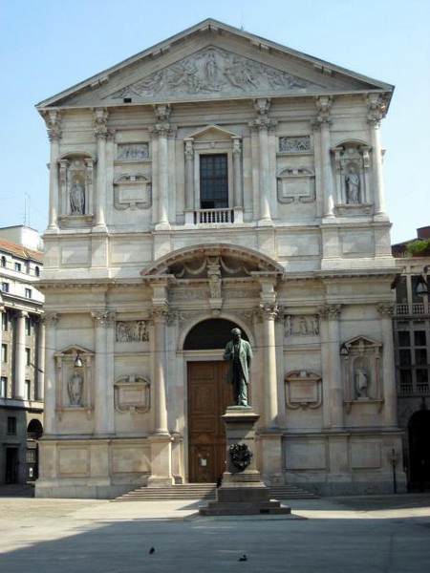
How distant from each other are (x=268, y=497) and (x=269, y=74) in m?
19.8

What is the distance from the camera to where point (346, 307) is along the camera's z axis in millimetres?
38000

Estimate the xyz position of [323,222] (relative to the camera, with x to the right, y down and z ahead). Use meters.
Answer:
(4.16, -2.44, 38.47)

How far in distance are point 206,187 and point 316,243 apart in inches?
195

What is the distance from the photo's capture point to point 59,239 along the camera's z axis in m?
39.3

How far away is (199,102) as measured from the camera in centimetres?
3962

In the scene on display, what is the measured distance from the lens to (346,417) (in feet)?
123

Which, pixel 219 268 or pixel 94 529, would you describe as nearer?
pixel 94 529

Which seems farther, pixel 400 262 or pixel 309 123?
pixel 400 262

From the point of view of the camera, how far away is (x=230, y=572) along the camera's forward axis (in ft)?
44.6

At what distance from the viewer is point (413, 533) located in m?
20.1

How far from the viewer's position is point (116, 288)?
38.7m

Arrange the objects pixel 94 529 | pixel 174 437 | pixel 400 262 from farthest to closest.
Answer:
pixel 400 262, pixel 174 437, pixel 94 529

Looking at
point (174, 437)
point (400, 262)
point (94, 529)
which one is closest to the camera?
point (94, 529)

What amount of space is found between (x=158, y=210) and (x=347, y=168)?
7.60 metres

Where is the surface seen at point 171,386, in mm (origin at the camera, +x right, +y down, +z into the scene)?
(-1650, 3789, 38031)

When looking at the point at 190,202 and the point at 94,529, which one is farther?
the point at 190,202

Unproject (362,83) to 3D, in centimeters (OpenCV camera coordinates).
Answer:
(579, -796, 3928)

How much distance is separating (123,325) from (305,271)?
7294 mm

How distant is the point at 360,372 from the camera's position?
123 feet

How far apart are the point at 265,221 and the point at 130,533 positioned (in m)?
19.5

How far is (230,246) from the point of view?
3766 cm

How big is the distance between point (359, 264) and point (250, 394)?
21.3 feet
